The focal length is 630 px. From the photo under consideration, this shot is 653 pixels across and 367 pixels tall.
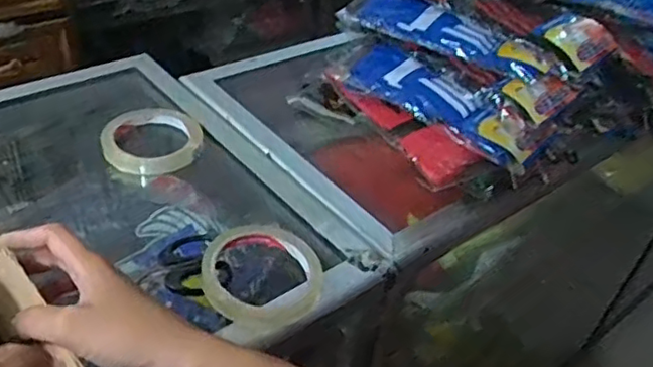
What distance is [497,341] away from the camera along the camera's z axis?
1.358 metres

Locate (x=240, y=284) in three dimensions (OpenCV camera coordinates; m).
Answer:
(-0.080, 0.093, 0.585)

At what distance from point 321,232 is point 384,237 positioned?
0.221 feet

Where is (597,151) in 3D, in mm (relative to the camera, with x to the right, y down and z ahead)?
(357, -42, 844)

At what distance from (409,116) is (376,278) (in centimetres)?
20.2

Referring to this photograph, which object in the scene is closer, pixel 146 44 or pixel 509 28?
pixel 509 28

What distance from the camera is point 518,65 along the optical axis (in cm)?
64.3

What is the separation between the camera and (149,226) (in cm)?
64.0

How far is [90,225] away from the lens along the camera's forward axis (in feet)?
6.467

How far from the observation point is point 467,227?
62.6cm

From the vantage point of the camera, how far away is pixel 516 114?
0.630 metres

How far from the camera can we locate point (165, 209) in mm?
650

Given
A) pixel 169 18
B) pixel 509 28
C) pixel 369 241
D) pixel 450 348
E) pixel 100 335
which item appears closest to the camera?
pixel 100 335

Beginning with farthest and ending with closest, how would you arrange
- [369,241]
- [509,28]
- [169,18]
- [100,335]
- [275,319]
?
[169,18], [509,28], [369,241], [275,319], [100,335]

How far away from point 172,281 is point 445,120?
319 millimetres

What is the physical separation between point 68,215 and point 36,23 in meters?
0.616

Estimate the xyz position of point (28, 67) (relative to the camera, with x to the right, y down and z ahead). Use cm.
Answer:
(-79.6, -31.1, 167.4)

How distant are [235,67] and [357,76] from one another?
16.8 cm

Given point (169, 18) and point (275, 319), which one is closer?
point (275, 319)

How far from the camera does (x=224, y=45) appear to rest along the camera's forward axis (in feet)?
7.127

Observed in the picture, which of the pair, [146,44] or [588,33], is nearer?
[588,33]

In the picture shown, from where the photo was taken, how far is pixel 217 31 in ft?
6.993

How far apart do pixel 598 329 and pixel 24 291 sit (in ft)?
6.766
